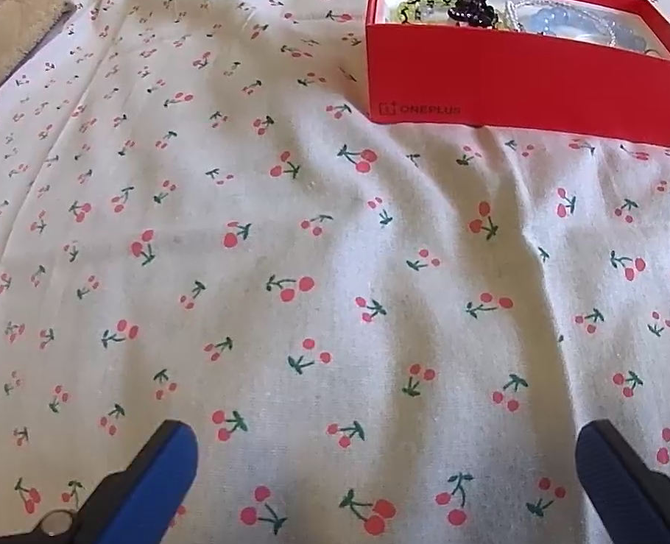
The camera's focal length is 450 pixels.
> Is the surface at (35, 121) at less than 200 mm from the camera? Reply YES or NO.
NO
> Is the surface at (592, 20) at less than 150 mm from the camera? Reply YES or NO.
NO
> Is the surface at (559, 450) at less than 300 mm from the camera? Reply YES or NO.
YES
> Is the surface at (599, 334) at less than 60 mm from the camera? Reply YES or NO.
NO
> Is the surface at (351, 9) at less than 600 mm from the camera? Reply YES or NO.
YES
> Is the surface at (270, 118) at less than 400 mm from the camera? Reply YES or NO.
YES
